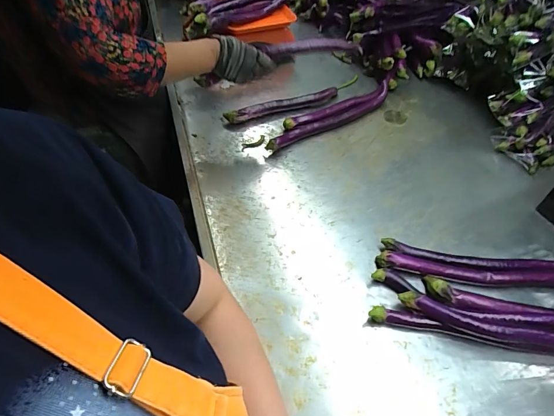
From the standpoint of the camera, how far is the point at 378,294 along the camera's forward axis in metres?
0.624

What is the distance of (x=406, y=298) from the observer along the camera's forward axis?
585mm

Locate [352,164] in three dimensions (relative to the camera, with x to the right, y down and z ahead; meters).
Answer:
(0.177, -0.102, 0.830)

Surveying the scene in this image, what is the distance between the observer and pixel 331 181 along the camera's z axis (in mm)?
804

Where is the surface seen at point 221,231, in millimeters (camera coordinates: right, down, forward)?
(-110, 48, 697)

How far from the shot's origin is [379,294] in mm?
624

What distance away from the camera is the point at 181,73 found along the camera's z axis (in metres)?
0.806

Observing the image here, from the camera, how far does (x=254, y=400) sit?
36.3 centimetres

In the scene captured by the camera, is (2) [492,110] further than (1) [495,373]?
Yes

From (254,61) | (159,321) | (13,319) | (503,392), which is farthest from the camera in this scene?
(254,61)

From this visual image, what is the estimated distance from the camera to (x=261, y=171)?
2.740ft

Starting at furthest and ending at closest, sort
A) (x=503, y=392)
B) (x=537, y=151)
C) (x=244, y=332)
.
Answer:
(x=537, y=151) > (x=503, y=392) > (x=244, y=332)

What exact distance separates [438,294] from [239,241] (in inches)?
14.43

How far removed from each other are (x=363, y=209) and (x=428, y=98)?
516mm

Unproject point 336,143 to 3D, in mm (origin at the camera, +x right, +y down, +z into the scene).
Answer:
(150, -161, 886)

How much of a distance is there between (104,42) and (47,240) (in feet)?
1.847

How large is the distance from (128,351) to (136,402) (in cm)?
2.6

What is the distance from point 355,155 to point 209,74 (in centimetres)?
39.0

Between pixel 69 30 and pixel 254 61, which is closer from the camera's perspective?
pixel 69 30

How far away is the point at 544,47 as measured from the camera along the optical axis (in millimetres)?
781

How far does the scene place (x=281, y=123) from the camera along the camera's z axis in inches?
36.59

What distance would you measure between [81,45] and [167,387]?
613 millimetres
